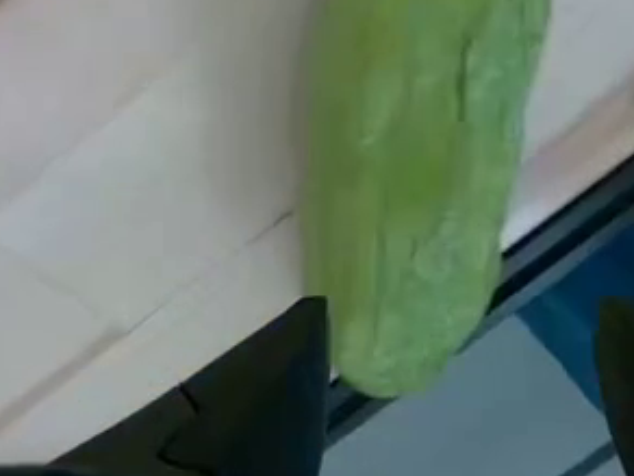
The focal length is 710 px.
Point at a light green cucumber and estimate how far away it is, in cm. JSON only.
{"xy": [424, 135], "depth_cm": 13.2}
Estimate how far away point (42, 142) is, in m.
0.15
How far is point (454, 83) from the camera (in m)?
0.13
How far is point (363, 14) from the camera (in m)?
0.13
